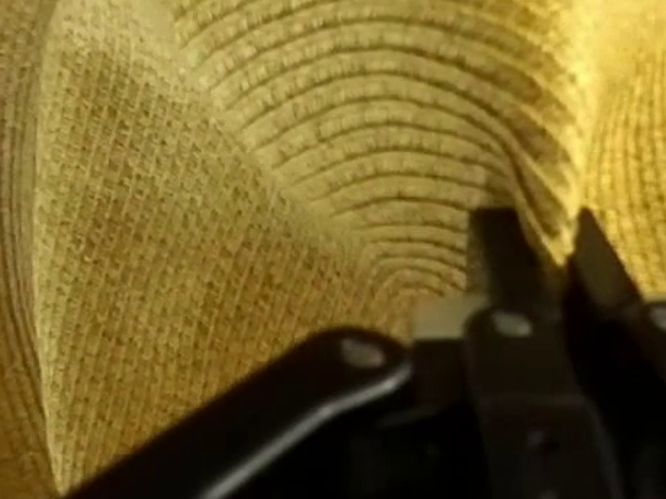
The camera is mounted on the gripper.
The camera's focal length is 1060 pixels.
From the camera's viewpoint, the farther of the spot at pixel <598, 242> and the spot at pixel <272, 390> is the spot at pixel <598, 242>.
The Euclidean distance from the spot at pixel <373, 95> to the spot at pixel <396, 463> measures 0.069 m.
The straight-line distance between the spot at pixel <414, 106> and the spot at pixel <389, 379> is 0.063 m.
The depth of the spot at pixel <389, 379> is 0.118 m.
